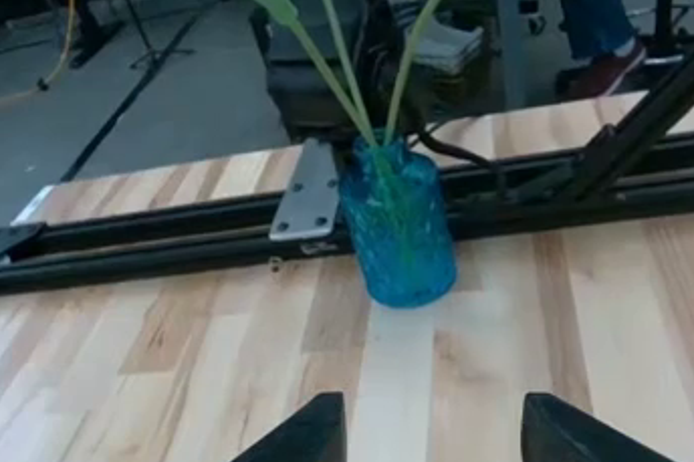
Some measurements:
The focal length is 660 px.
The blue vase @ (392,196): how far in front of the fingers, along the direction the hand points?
301 mm

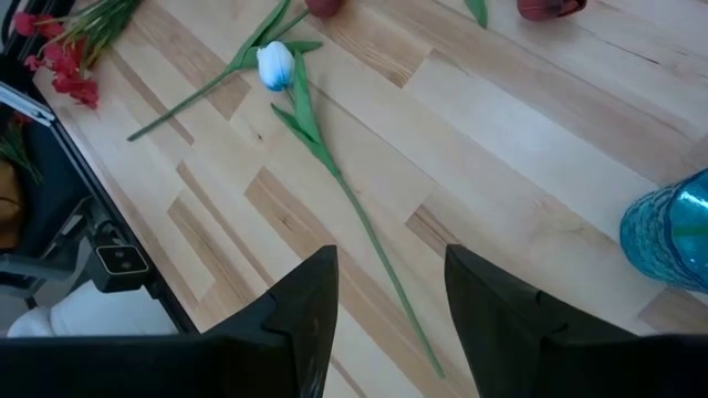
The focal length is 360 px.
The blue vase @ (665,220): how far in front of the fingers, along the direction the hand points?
54 mm

